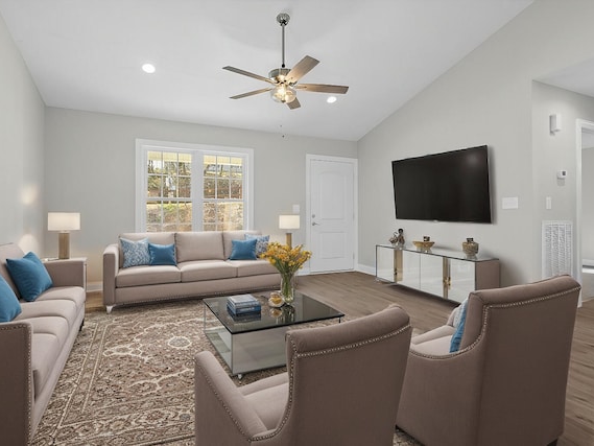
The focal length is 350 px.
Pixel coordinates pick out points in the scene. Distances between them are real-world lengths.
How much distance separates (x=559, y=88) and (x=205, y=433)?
5.00m

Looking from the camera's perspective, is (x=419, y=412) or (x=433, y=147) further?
(x=433, y=147)

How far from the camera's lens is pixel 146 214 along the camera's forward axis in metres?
5.34

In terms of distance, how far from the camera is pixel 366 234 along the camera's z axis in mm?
6541

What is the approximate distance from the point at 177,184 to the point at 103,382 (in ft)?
12.0

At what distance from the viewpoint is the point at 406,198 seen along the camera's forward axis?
550 cm

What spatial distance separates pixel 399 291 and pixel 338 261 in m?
1.77

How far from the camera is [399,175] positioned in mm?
5614

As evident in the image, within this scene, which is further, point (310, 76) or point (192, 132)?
point (192, 132)

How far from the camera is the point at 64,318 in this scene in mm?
2437

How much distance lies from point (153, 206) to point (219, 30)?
2.84 meters

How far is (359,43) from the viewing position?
413cm

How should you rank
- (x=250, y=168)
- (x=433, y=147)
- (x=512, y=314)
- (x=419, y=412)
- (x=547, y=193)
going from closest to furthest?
(x=512, y=314) → (x=419, y=412) → (x=547, y=193) → (x=433, y=147) → (x=250, y=168)

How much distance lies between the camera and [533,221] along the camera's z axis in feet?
12.7

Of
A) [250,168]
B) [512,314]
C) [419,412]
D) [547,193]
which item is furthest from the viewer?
[250,168]

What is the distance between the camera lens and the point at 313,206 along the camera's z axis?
6471 mm

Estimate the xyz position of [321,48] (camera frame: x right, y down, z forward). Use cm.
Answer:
(29, -207, 412)

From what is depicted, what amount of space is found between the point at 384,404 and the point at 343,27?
3882mm

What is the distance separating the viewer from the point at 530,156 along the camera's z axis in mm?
3862

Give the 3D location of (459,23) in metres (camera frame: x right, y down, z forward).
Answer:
(1.87, -2.29, 3.97)

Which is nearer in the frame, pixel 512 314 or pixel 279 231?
pixel 512 314

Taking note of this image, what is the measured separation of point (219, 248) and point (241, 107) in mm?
2132

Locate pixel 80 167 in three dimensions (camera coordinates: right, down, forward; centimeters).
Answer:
(-306, -78, 492)
